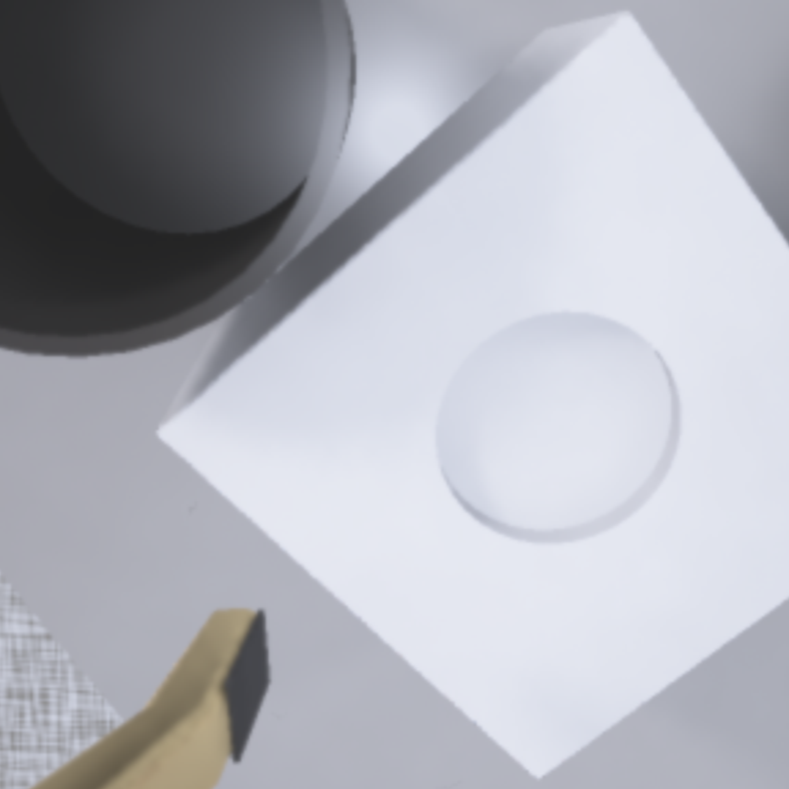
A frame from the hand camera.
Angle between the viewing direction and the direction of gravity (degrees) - 19 deg
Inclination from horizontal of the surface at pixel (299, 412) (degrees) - 0 deg
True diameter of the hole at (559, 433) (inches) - 1.8 in
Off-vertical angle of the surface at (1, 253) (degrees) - 0 deg
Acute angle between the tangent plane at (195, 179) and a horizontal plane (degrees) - 0 deg
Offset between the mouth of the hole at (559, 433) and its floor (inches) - 0.2 in
